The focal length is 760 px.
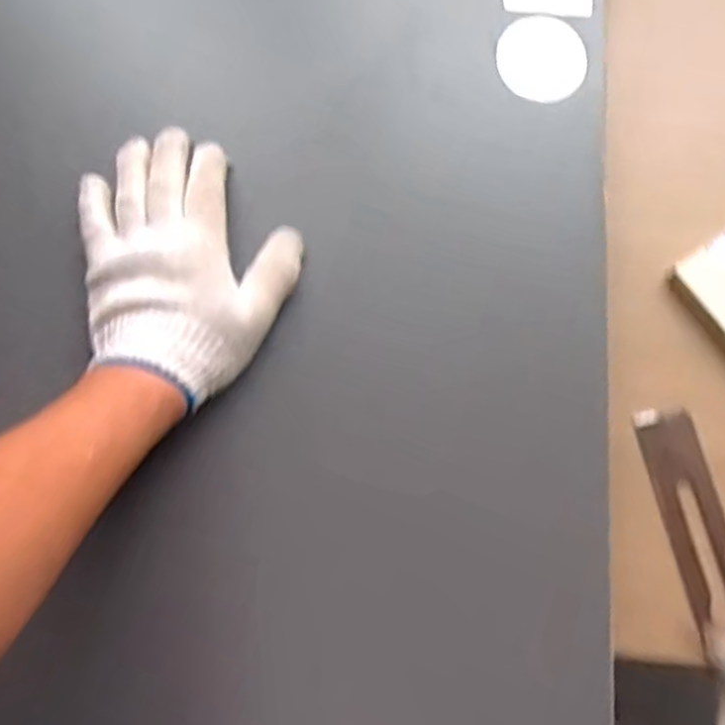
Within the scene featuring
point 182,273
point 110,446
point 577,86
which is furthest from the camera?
point 577,86

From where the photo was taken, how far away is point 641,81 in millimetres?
544

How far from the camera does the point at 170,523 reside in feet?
1.64

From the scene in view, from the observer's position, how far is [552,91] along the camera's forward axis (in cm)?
50.6

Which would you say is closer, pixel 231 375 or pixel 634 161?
pixel 231 375

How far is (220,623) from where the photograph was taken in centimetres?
51.5

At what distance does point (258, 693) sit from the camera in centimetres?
51.9

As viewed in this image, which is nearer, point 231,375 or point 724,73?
point 231,375

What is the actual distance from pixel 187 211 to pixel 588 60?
0.976 ft

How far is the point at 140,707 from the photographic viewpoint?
1.605 feet

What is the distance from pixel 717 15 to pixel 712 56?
3.5 centimetres

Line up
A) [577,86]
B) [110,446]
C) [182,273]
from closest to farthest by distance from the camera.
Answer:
1. [110,446]
2. [182,273]
3. [577,86]

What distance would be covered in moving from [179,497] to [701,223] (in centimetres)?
40.3

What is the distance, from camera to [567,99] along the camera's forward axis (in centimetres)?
50.5

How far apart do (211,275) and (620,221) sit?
0.29 m

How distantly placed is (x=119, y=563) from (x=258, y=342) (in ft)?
0.51

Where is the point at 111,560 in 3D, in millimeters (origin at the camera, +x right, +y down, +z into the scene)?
(-151, 115, 482)

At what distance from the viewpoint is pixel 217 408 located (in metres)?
0.51

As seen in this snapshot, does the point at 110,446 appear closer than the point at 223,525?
Yes

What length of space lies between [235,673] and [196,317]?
0.23 meters

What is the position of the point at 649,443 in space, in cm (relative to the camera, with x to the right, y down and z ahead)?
(18.8, 5.0, 51.2)

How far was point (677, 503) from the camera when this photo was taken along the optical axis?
0.51 m

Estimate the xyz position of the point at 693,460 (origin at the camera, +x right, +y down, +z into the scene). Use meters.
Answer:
(0.218, 0.061, 0.514)
